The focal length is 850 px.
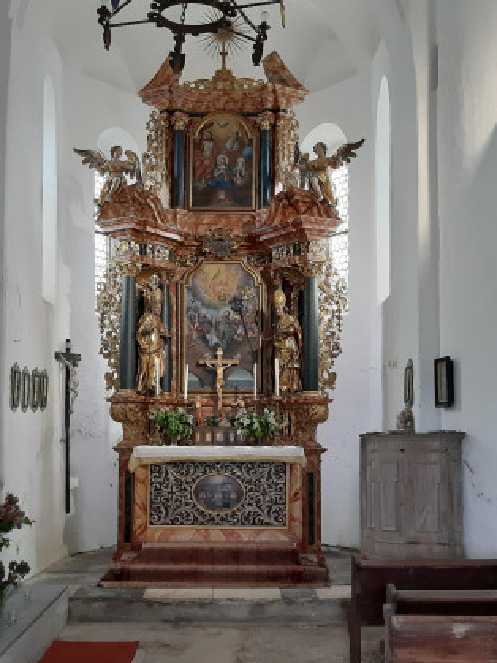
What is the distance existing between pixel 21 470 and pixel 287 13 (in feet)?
23.9

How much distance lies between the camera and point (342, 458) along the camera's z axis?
38.3ft

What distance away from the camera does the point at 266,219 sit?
1062cm

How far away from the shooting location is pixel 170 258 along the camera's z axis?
35.3 feet

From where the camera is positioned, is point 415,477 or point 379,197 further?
point 379,197

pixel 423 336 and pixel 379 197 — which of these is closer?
pixel 423 336

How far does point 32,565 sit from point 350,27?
7.80 m

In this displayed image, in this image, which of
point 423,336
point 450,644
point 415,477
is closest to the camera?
point 450,644

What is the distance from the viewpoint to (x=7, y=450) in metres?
8.00

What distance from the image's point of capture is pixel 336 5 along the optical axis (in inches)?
440

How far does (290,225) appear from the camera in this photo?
34.0ft

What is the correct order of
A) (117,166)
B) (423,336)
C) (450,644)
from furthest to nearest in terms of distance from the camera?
(117,166), (423,336), (450,644)

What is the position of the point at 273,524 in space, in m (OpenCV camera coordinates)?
(0.27, 2.13, 9.25)

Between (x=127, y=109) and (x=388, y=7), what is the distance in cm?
455

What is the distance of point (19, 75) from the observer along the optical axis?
8.69 metres

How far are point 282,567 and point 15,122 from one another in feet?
17.4

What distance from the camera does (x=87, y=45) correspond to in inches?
456

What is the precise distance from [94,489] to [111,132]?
515cm

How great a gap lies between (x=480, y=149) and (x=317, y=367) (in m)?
3.81

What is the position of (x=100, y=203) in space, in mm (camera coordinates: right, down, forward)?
(-1827, -1575, 10521)

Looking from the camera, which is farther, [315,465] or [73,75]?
[73,75]

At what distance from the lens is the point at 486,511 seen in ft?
22.7

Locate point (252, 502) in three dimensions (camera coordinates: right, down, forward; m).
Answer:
(0.04, 1.89, 9.28)
